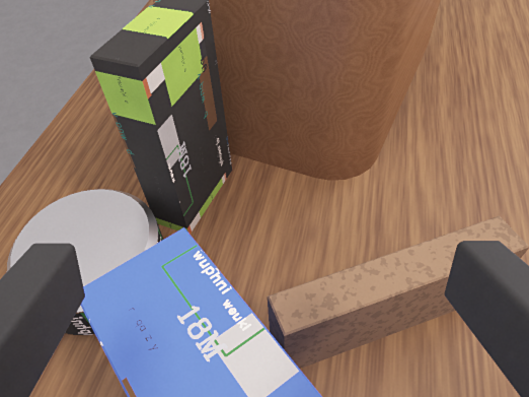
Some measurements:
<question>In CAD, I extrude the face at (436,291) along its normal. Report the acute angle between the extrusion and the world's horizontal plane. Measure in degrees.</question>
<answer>0</answer>
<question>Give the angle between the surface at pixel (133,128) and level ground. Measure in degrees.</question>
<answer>90</answer>
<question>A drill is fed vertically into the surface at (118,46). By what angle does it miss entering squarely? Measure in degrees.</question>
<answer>0</answer>
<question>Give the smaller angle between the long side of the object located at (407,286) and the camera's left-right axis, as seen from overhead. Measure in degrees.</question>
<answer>21</answer>
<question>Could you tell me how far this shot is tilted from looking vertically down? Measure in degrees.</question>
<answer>42</answer>
